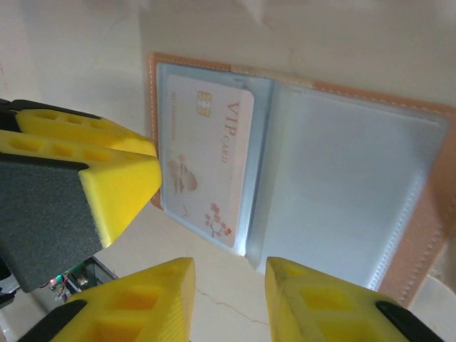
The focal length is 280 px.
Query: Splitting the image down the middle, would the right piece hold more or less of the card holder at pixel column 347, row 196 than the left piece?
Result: more
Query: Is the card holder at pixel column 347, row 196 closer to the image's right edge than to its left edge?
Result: yes
